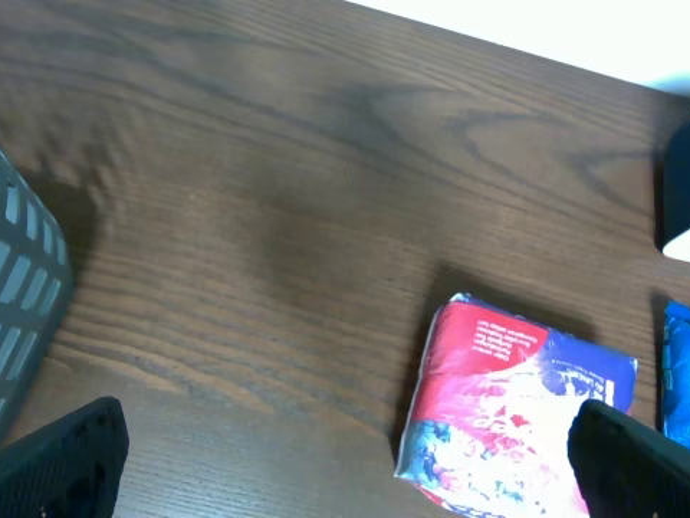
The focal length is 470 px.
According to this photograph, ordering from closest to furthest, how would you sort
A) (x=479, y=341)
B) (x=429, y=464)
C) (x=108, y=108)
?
(x=429, y=464), (x=479, y=341), (x=108, y=108)

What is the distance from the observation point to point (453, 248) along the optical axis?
36.7 centimetres

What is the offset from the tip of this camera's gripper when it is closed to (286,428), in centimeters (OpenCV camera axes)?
(-3.8, 7.9, 21.6)

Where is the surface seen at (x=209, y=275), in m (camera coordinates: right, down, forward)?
(-0.096, 0.012, 0.332)

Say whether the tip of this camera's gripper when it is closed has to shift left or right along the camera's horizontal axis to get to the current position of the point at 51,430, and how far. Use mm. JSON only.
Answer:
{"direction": "left", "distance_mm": 49}

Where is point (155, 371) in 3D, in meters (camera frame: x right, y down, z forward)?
(-0.125, 0.075, 0.309)

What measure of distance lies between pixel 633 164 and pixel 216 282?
37.5cm

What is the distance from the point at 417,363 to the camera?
337 millimetres

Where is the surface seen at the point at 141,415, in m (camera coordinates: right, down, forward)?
(-0.132, 0.101, 0.300)

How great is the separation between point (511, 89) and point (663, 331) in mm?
242

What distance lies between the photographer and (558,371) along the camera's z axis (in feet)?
0.94

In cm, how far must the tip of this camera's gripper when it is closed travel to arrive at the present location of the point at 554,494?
23.2

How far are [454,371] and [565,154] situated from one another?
0.786 feet

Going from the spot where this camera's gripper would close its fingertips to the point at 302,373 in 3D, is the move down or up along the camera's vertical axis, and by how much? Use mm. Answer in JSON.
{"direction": "down", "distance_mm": 45}

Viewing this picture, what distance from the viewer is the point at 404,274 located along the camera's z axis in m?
0.35

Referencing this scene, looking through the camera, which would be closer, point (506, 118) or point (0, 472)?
point (0, 472)

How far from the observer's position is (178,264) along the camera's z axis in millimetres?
331

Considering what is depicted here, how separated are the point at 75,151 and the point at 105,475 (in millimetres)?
316

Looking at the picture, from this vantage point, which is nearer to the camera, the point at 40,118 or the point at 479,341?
the point at 479,341

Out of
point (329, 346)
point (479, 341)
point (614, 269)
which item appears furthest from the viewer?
point (614, 269)

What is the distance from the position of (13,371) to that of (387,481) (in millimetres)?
242

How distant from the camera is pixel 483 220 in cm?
37.7

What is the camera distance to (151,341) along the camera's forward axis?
1.030ft

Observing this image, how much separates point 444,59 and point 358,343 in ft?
0.87

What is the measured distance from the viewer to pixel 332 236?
0.35 metres

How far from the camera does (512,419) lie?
10.69 inches

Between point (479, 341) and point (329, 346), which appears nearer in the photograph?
point (479, 341)
